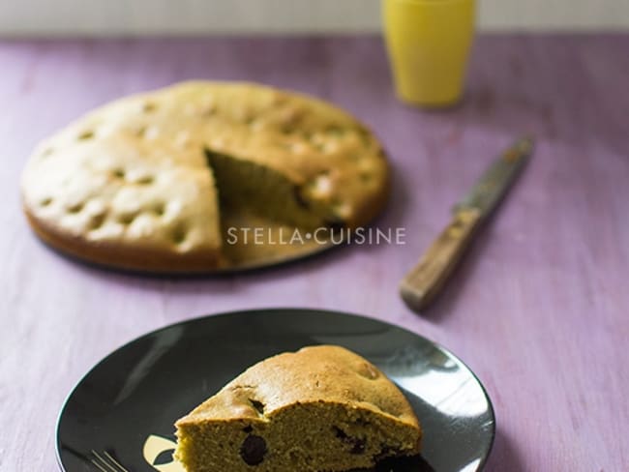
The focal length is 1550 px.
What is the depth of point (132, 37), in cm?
130.0
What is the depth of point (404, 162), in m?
1.06
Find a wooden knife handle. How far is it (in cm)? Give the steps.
Position in the image: (439, 260)
Edge pixels: (407, 305), (475, 209)
Apparent size = √((475 − 407)² + (305 − 209)²) = 118 px
Actual size ≈ 7.0 cm
Distance from the camera = focal length × actual size / apparent size = 1550 × 7.0 / 118 = 91.9 cm
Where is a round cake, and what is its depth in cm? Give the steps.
Position in the image: (198, 174)
Edge pixels: (24, 194), (381, 154)
Apparent size = √((381 − 24)² + (194 − 154)²) = 359 px
Actual size ≈ 23.0 cm
Distance from the camera = focal length × actual size / apparent size = 1550 × 23.0 / 359 = 99.3 cm
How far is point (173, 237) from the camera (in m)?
0.93
